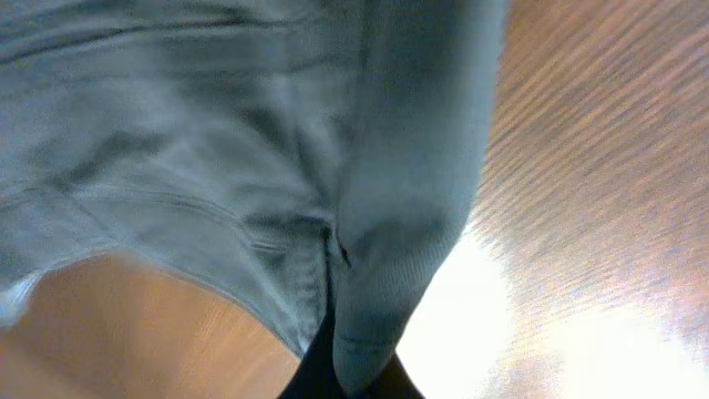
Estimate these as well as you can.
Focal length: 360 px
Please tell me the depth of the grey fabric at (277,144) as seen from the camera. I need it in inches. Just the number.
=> 4.6
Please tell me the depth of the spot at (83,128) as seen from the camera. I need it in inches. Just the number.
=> 5.7
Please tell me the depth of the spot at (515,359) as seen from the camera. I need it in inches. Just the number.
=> 5.4
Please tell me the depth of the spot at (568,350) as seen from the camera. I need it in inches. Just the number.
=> 4.9
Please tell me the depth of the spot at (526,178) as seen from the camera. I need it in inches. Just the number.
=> 3.7
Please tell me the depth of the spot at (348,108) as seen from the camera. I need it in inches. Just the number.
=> 3.9
